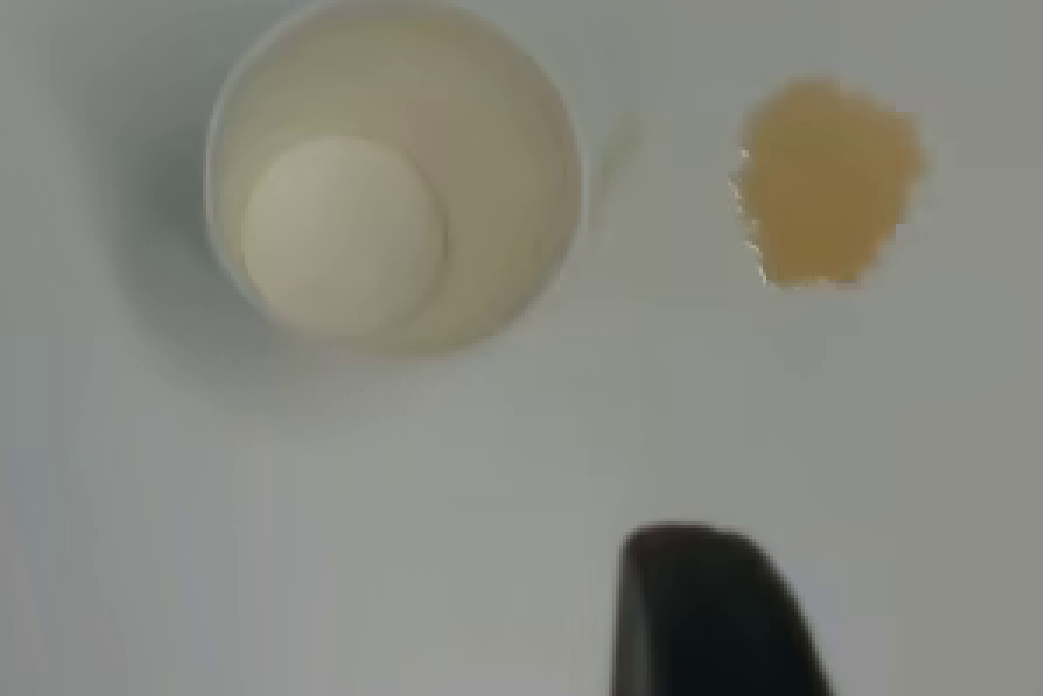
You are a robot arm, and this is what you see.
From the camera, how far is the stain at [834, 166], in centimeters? Approximately 62.7 cm
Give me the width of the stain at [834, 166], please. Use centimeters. Approximately 4.8 cm
